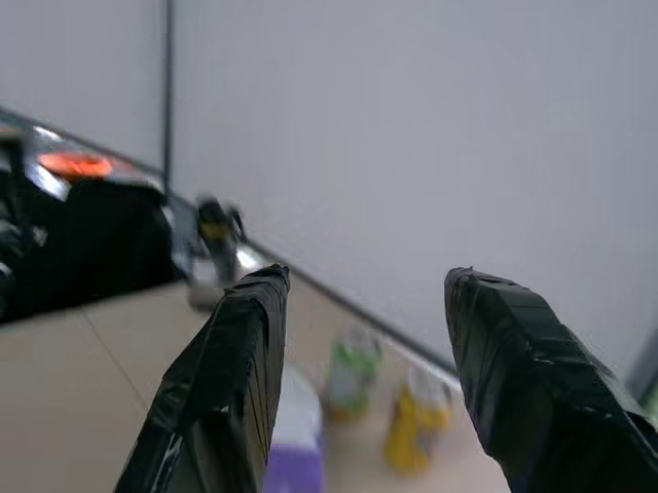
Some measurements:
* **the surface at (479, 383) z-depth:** 7.7 cm
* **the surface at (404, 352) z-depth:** 65.0 cm
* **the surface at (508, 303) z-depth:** 7.3 cm
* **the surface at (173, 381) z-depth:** 6.1 cm
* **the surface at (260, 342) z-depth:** 6.8 cm
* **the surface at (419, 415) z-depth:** 42.4 cm
